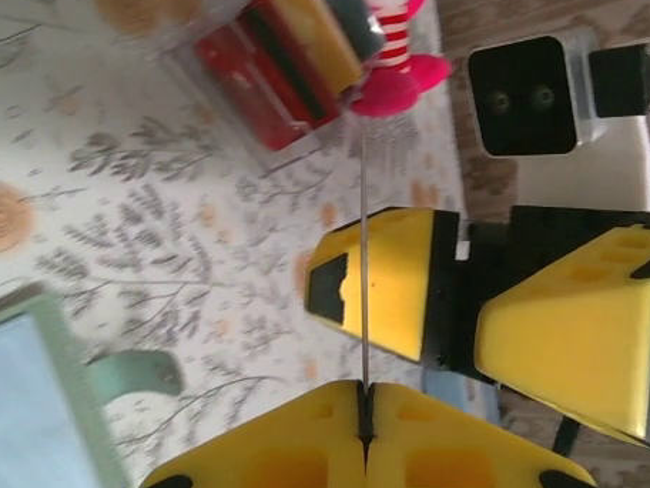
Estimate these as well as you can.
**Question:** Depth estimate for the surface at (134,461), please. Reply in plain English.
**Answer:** From the lens, the surface at (134,461) is about 0.283 meters away.

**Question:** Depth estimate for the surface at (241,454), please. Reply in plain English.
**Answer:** From the lens, the surface at (241,454) is about 0.071 meters away.

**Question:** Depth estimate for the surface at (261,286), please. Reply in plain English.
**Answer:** From the lens, the surface at (261,286) is about 0.372 meters away.

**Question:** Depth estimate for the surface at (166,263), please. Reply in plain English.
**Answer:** From the lens, the surface at (166,263) is about 0.309 meters away.

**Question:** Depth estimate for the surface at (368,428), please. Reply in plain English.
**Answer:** From the lens, the surface at (368,428) is about 0.075 meters away.

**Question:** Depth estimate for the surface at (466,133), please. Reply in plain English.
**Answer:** From the lens, the surface at (466,133) is about 0.738 meters away.

